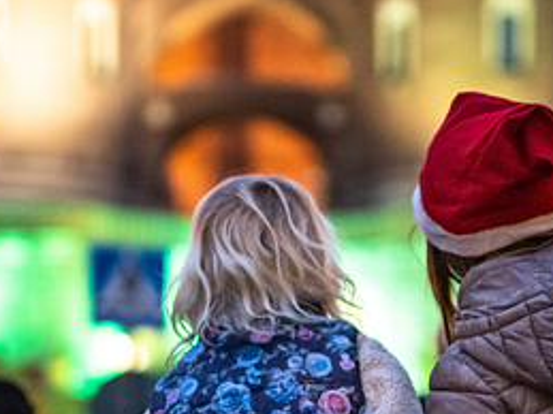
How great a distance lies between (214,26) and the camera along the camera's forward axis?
7145 centimetres

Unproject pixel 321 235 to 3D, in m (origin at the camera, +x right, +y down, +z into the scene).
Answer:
(0.10, 0.07, 4.64)

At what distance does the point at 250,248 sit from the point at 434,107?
56891 millimetres

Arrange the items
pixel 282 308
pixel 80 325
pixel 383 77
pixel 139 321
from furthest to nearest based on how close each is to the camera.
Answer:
pixel 383 77
pixel 80 325
pixel 139 321
pixel 282 308

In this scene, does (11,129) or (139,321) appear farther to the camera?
(11,129)

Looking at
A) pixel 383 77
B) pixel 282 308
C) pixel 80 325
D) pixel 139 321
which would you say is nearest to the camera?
pixel 282 308

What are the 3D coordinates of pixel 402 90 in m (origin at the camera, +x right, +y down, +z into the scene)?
(3.76, -3.47, 61.22)

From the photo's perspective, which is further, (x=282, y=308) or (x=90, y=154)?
(x=90, y=154)

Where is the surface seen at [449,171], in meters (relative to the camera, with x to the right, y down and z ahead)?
(0.38, -0.08, 4.49)

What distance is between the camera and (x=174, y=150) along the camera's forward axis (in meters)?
62.5

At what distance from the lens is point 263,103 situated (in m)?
60.4

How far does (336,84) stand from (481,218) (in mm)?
59047

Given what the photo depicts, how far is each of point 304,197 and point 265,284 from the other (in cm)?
24

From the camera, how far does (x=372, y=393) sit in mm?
4357

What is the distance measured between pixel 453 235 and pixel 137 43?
58723 mm

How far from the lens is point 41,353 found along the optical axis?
51.0 metres

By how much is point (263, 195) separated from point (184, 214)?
54.7 metres

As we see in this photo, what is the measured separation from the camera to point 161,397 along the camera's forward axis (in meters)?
4.53

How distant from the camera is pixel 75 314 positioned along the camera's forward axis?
51.9 m

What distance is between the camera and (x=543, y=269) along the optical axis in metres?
4.34

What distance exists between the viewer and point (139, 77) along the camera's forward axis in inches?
2448

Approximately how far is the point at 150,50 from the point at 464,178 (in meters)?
58.6

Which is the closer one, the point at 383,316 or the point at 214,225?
the point at 214,225
